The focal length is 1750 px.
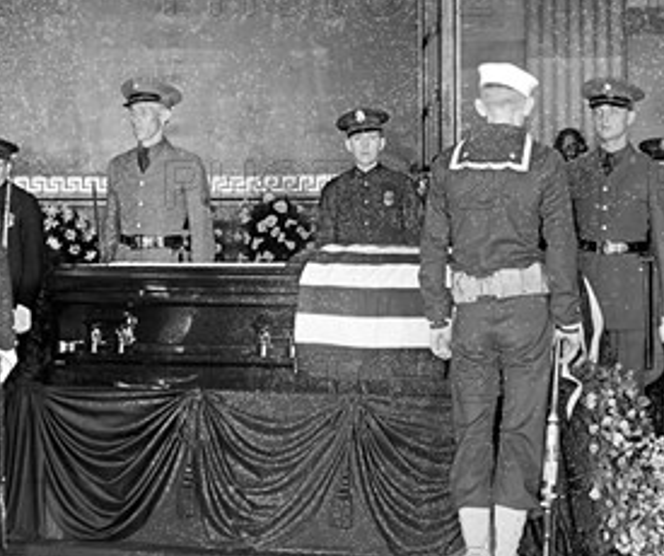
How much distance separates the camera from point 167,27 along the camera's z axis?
14.0m

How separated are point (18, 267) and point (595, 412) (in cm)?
291

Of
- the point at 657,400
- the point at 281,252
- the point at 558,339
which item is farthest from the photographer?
the point at 281,252

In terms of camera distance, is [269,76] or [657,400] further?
[269,76]

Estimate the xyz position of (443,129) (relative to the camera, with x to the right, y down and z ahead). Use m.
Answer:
(0.87, -1.17, 13.74)

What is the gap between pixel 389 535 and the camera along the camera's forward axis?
641 cm

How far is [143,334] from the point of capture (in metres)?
7.00

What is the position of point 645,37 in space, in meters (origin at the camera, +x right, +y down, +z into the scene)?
(2.45, -1.87, 13.50)

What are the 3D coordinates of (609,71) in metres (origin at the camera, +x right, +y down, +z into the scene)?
(2.15, -1.60, 13.46)

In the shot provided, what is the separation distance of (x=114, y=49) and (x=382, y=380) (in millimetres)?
8033

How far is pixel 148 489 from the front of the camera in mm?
6711

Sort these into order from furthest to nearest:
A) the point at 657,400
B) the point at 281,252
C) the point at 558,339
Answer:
the point at 281,252 > the point at 657,400 > the point at 558,339

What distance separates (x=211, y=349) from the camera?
6917 mm

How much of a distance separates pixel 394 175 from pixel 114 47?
6.28 meters

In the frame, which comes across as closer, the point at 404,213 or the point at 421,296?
the point at 421,296

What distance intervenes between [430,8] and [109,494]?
7851 mm

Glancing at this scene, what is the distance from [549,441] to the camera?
6.01 metres

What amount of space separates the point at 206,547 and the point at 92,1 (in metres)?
8.17

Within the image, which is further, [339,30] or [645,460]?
[339,30]

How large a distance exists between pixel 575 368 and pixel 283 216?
7.20m

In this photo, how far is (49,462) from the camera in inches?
270

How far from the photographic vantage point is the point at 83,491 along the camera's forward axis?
6793 mm

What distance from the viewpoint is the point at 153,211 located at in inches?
331
